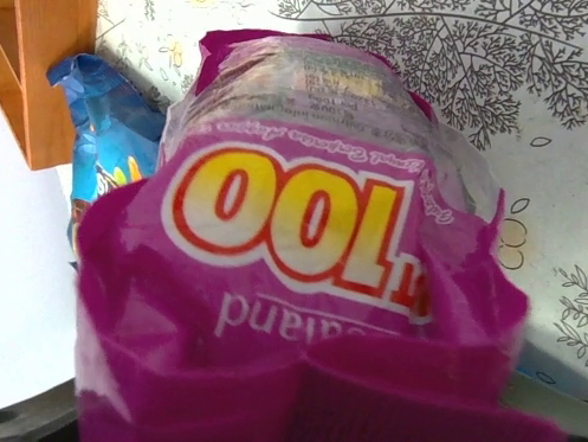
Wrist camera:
Operator: Relative to the TCP, is the blue candy bag at (120, 125) off to the right?
Robot: Nope
Operator: Give me the side offset to the magenta grape bag at (304, 308), measured from the fingertips. Report lengths in cm.
Robot: Roughly 0.1 centimetres to the right for the magenta grape bag at (304, 308).
Operator: How far should I advance the hand so its fingertips are level with the blue candy bag at (120, 125)? Report lengths in cm.
Robot: The blue candy bag at (120, 125) is 15.0 centimetres ahead.
